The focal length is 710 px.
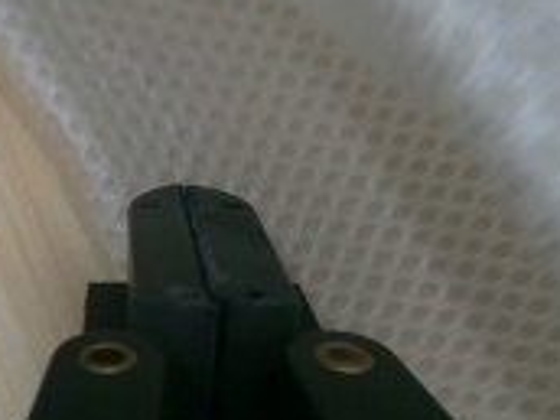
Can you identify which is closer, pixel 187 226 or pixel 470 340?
pixel 187 226

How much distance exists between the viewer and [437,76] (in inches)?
4.79

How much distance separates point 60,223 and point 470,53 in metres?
0.071

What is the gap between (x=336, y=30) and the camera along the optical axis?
0.121 meters

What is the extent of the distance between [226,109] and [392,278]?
3.6 cm

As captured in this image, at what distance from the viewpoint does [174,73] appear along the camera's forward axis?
0.115m

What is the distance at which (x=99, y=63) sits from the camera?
0.373ft

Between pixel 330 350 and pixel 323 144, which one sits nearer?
pixel 330 350

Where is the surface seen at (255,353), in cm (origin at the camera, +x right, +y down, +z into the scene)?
(-0.2, 1.3, 6.4)

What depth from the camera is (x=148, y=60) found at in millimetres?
115

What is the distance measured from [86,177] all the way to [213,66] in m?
0.028

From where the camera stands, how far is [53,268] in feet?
0.355

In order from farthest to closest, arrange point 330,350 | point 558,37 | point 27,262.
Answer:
point 558,37, point 27,262, point 330,350

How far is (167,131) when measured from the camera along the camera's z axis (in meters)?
0.109

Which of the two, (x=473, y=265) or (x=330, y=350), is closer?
(x=330, y=350)

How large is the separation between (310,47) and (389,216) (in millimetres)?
30

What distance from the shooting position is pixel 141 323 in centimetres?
6.4

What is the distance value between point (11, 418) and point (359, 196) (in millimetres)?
64

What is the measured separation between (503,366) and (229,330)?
5.8 centimetres

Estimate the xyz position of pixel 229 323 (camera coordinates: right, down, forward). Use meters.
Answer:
(-0.005, 0.010, 0.063)

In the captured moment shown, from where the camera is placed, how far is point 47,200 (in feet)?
0.359

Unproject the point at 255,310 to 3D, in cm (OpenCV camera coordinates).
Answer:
(-0.2, 0.9, 6.3)

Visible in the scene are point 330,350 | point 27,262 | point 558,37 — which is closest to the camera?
point 330,350
